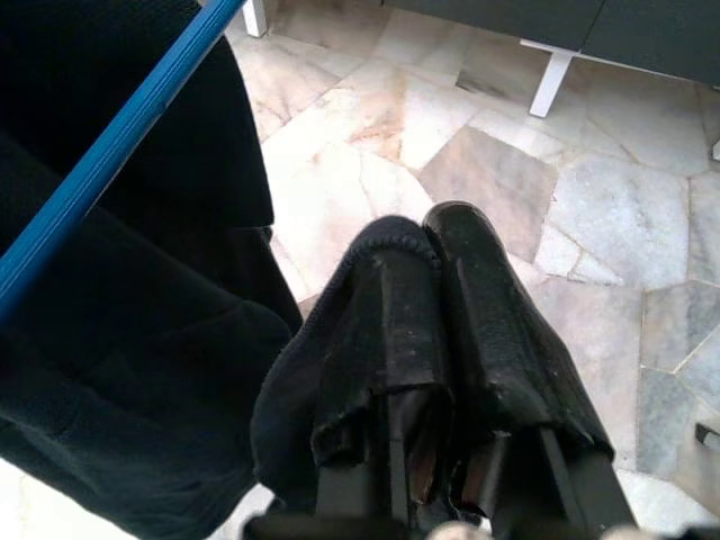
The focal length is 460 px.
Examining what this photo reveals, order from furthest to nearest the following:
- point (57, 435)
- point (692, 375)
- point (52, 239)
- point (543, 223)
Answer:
point (543, 223), point (692, 375), point (57, 435), point (52, 239)

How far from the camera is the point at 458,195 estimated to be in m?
0.95

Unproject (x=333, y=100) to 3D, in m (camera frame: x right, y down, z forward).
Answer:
(-0.067, -0.382, 1.067)

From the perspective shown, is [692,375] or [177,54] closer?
[177,54]

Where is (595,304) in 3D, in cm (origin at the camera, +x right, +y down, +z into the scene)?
(42.2, 7.3, 82.2)

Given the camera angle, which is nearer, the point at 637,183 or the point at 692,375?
the point at 692,375

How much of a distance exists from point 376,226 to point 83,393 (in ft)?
0.37

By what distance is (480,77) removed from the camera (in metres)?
1.11

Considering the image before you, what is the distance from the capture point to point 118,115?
4.41 inches

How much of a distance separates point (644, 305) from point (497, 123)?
1.630ft

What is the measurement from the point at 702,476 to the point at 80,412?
85.2cm

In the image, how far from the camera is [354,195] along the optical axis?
36.94 inches

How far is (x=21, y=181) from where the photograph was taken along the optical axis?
0.12 m

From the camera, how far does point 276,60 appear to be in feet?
3.73

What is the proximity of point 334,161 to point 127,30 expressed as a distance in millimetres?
862

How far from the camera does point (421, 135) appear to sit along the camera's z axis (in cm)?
102.6

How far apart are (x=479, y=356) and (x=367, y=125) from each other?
102.4 cm

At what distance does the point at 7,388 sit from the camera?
12.0 cm

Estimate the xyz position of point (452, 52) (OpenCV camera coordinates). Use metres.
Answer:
(0.230, -0.538, 1.156)

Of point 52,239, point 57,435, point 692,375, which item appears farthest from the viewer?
point 692,375

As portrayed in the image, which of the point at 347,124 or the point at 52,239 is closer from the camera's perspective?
the point at 52,239

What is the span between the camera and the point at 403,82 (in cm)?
110.4

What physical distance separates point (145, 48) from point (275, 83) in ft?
3.41
